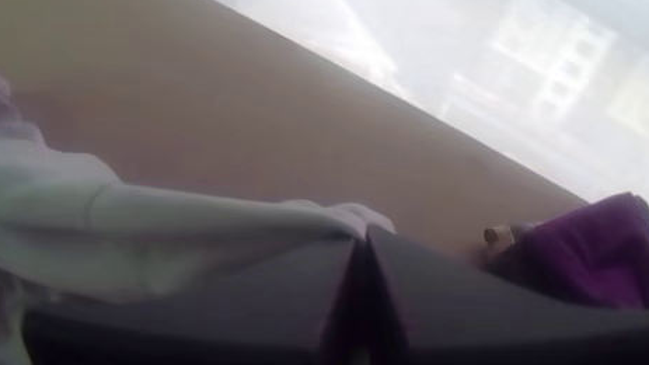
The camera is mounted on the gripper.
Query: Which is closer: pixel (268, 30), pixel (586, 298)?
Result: Pixel (586, 298).
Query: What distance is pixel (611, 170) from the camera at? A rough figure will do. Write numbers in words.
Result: Seventy-two centimetres.
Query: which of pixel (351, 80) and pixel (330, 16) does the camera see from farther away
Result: Pixel (330, 16).
